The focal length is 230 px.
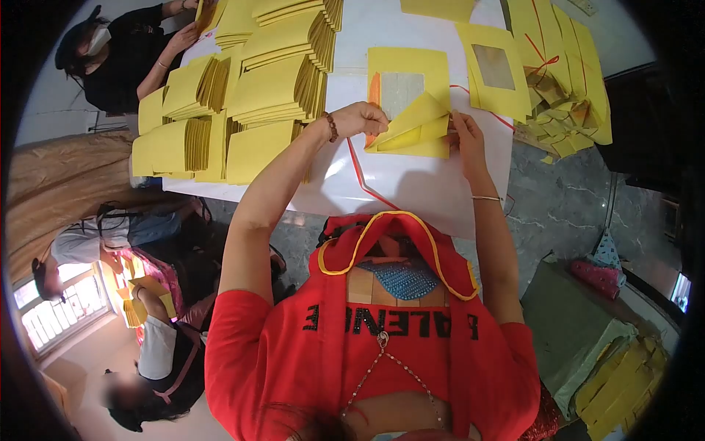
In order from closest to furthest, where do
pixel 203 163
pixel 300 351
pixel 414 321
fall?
pixel 300 351 < pixel 414 321 < pixel 203 163

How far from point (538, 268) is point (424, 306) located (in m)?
1.670

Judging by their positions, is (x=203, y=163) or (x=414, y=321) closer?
(x=414, y=321)

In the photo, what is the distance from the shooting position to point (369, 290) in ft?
0.698

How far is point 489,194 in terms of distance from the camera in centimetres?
32.2

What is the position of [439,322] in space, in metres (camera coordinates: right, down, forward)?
(0.082, 0.093, 0.187)

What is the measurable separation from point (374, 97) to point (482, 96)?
8.70 inches

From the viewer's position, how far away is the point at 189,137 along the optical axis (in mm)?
356

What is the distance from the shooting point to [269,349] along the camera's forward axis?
0.562 feet

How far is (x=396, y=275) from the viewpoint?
226mm

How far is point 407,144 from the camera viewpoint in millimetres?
390

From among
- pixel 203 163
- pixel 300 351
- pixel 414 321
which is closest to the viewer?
pixel 300 351

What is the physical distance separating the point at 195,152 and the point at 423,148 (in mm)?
471

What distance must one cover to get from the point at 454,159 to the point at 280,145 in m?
0.339

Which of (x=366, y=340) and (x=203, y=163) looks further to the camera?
(x=203, y=163)

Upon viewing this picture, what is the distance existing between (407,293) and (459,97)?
1.278ft

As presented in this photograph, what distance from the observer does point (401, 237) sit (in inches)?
12.94

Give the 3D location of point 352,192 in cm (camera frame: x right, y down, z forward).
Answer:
(-0.2, -6.1, 44.0)

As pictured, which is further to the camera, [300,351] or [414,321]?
[414,321]

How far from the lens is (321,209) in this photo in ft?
1.547

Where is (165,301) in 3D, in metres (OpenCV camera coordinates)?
(-0.902, 0.374, 0.758)

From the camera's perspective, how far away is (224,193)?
1.661 feet

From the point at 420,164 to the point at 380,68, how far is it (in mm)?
209
